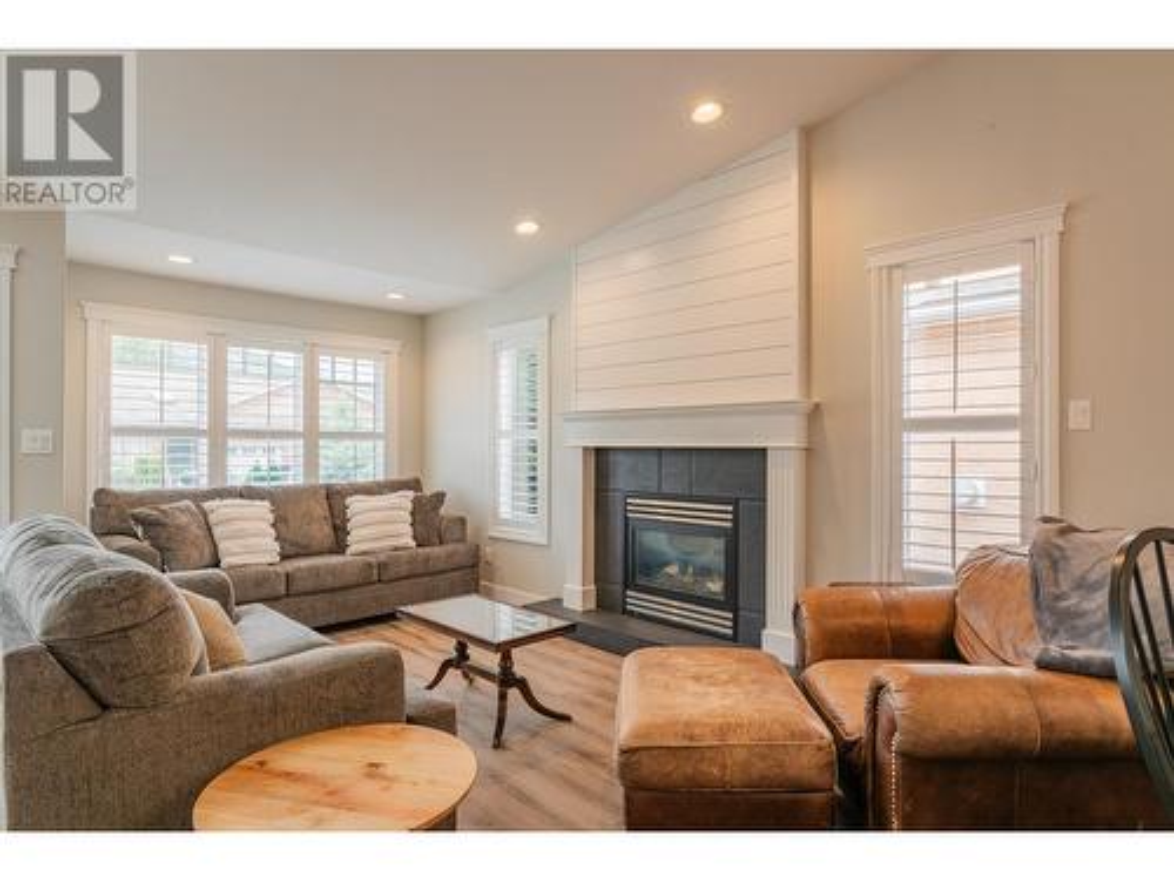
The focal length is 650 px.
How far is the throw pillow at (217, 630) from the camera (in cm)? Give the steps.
Opposite edges: (189, 590), (218, 670)
Actual size: about 25.4 cm
Size in the image = sqrt((218 - 189)^2 + (670 - 590)^2) = 85 px
Depth = focal length * actual size / size in the image = 650 * 25.4 / 85 = 194.2 cm
